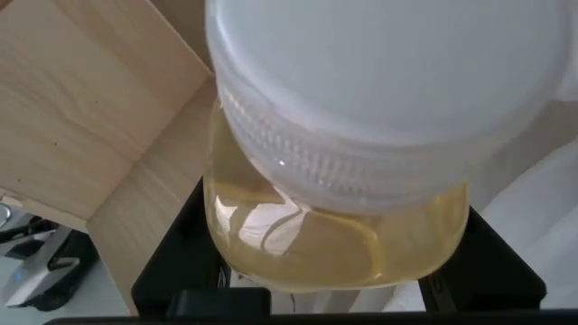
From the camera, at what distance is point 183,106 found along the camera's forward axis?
0.515 metres

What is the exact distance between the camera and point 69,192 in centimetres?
43.9

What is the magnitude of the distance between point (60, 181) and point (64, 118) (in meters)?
0.094

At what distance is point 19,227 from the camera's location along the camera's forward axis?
1.261 metres

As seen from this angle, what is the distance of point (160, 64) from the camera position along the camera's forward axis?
46.1 cm

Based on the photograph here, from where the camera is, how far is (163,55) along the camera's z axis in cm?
45.9

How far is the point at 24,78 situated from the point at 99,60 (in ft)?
0.286

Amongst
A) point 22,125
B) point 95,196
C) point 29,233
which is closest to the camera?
point 22,125

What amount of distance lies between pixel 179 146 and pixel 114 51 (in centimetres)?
15.9

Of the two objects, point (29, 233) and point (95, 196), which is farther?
point (29, 233)

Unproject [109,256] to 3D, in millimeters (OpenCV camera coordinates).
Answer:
(-240, 130, 392)

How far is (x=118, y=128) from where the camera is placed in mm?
456

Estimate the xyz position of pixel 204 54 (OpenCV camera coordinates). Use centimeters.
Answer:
(-13.8, -17.4, 48.4)

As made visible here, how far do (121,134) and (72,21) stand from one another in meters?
0.164

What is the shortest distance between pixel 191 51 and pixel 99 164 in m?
0.231

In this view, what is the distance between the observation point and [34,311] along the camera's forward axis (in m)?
1.179

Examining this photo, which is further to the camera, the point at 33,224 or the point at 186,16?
the point at 33,224

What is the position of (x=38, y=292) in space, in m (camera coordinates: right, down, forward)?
(-1.003, 0.534, 1.169)

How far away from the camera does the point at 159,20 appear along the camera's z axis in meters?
0.437

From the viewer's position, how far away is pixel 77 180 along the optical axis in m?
0.441

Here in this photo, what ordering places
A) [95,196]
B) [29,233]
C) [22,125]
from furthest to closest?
[29,233] > [95,196] > [22,125]

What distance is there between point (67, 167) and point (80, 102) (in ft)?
0.323
